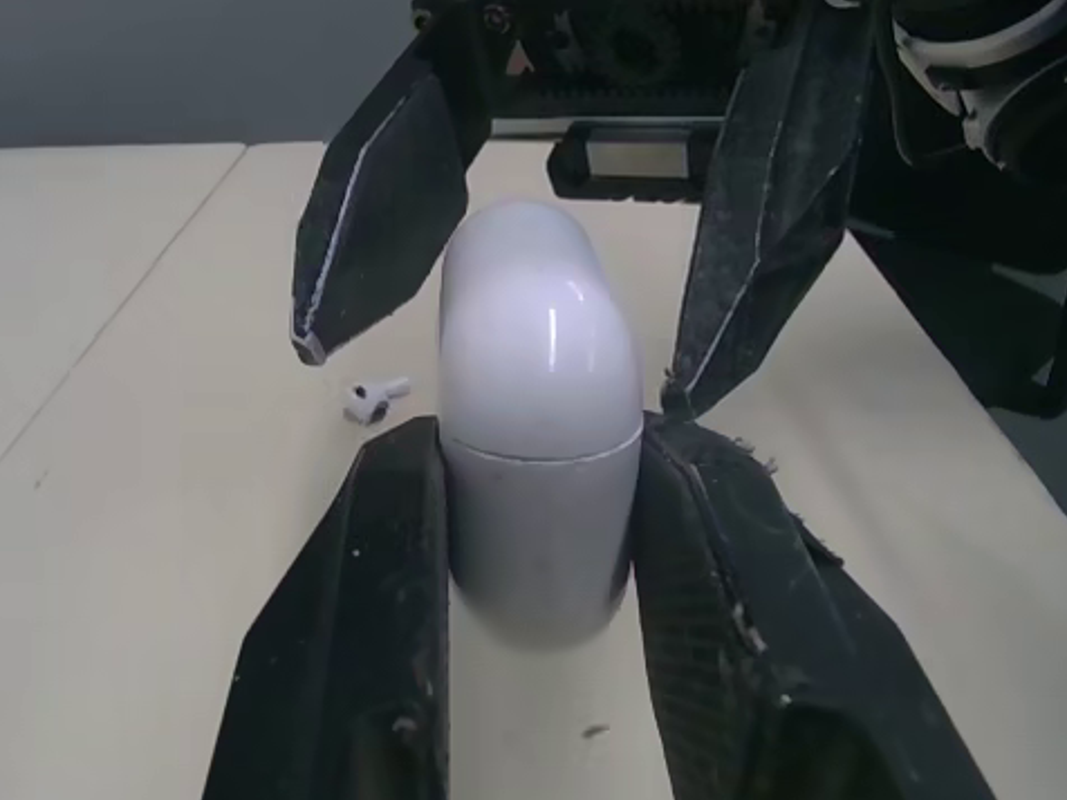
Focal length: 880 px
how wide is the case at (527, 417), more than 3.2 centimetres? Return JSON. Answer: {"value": false}
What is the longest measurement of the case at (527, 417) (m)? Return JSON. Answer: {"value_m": 0.048}
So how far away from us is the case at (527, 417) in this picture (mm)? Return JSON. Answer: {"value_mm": 80}
